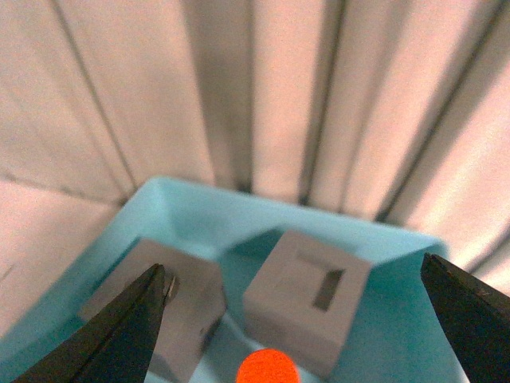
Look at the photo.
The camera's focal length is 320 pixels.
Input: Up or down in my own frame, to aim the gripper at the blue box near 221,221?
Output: down
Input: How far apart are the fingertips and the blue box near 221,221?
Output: roughly 27.7 cm
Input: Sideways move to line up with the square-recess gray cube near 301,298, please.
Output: 3.1 cm right
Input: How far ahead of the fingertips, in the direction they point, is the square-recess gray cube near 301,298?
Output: roughly 11.6 cm
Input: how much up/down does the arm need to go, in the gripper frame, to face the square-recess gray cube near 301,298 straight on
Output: 14.4 cm down
